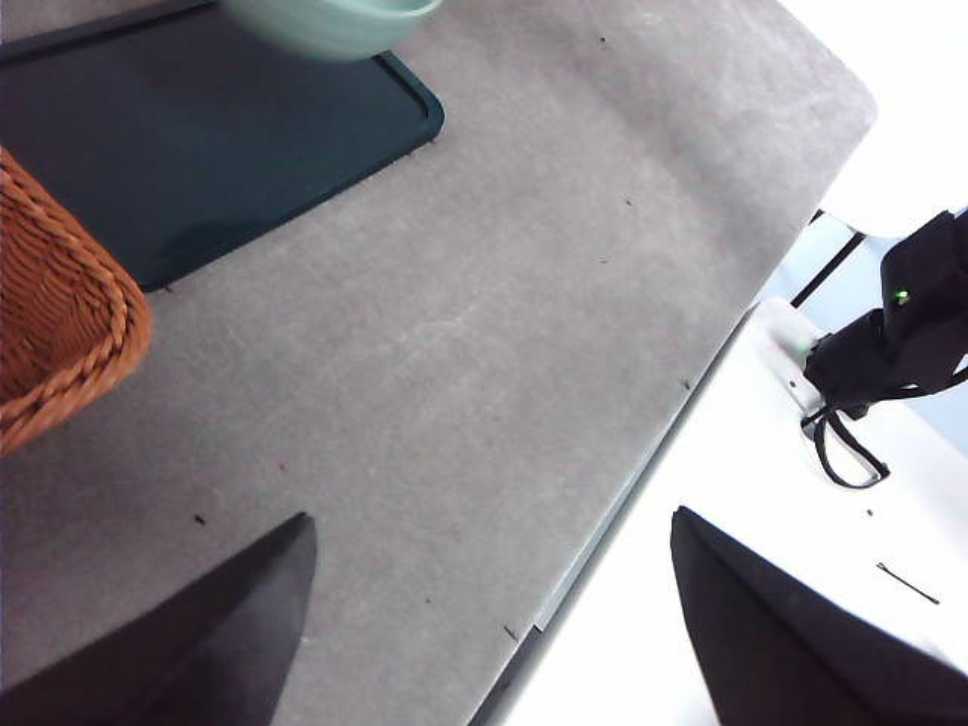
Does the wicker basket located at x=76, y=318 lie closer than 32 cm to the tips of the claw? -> yep
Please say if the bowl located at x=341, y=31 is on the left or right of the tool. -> left
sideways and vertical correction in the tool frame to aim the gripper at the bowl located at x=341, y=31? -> left by 7.3 cm, up by 10.4 cm
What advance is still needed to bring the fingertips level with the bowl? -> 24.9 cm
